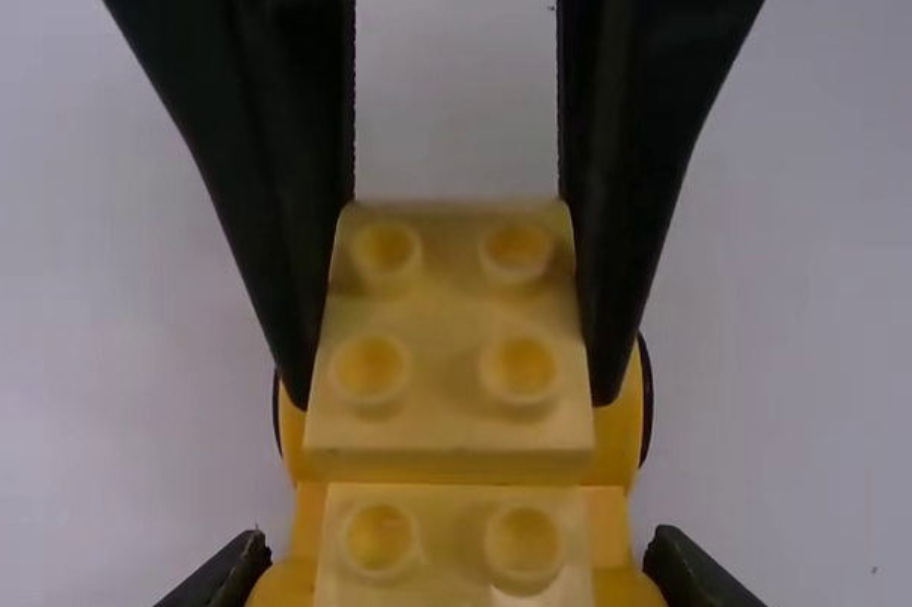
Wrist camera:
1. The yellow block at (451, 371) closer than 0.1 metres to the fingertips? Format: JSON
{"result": true}
